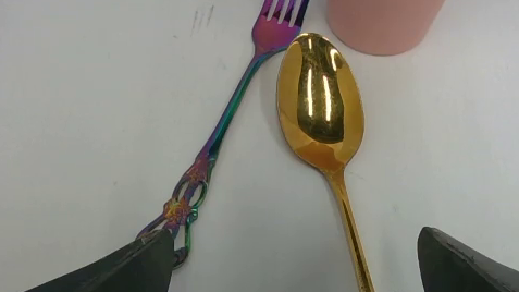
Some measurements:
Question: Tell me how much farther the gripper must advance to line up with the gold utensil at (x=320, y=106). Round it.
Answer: ~8 cm.

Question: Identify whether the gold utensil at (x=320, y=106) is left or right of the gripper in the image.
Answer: Right.

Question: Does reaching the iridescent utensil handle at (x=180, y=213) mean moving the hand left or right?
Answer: Left.

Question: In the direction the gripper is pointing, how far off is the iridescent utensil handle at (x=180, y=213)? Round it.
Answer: ~4 cm.

